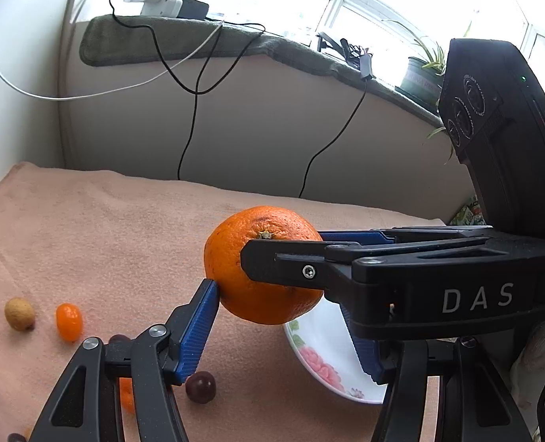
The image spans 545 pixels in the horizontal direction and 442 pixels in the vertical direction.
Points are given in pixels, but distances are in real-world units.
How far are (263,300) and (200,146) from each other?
0.34m

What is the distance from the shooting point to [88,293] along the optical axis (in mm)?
154

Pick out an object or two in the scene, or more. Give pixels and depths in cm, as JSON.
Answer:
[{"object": "plate", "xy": [324, 356], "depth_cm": 17.1}]

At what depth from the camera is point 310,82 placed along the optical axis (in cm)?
35.1

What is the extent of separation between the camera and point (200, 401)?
0.12 m

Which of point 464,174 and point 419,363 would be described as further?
point 464,174

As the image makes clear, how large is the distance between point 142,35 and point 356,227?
0.43 meters

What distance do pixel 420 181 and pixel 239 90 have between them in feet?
1.70

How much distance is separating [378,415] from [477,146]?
0.22 m

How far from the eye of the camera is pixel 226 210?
27.6cm

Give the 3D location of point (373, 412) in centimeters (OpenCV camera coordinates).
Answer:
(8.5, 16.5, 14.8)

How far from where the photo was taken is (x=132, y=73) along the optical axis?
0.925ft

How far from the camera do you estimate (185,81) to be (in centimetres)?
31.2

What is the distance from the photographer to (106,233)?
0.20 metres

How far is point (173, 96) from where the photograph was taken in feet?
1.06

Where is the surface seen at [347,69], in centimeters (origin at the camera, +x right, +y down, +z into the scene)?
(12.8, -26.2, 34.7)

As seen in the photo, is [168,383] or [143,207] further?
[143,207]

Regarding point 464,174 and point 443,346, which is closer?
point 443,346
